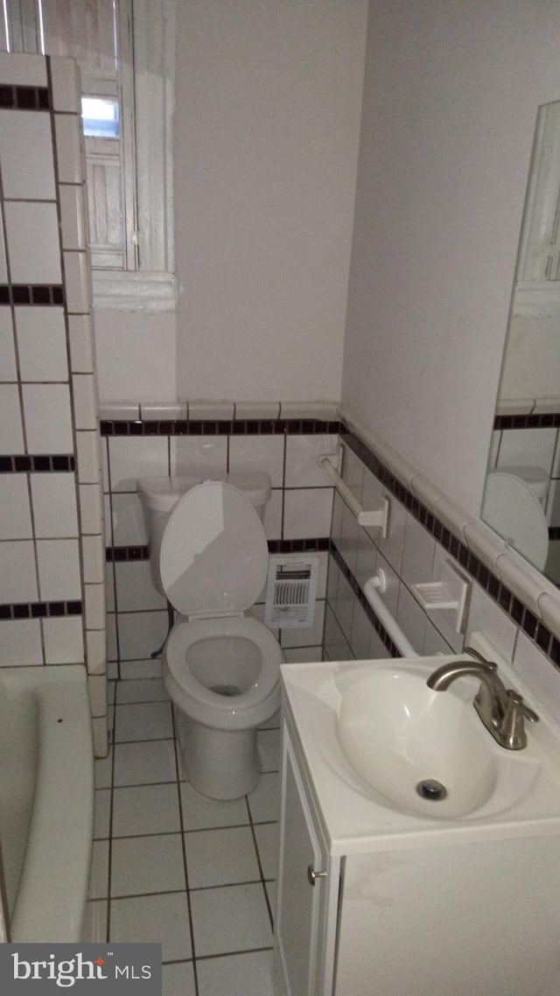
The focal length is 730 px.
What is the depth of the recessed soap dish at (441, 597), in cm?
153.2
